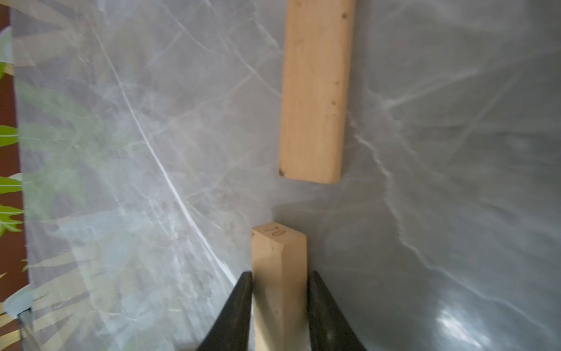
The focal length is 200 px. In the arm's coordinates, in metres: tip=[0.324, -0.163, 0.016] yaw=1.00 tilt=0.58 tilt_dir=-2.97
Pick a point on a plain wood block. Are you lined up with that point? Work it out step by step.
Plain wood block: at (277, 252)
Spot straight below the gripper: (279, 284)
Gap right in the image ~ 0.004 m
Gap up in the image ~ 0.020 m
Image right, in the arm's axes = (cos(yaw), sin(yaw)) = (cos(1.00), sin(1.00)) = (0.540, 0.841)
Image up, in the arm's axes = (-sin(yaw), cos(yaw)) = (-0.841, 0.540)
Move = gap right * image right + gap up * image up = 0.004 * (0.540, 0.841) + 0.020 * (-0.841, 0.540) = (-0.015, 0.014) m
New position = tip + move = (0.324, -0.163) + (-0.015, 0.014) = (0.309, -0.149) m
Length of the move = sqrt((-0.015)**2 + 0.014**2) = 0.021 m
Lined up (within 0.02 m)? 0.021 >= 0.02, so no
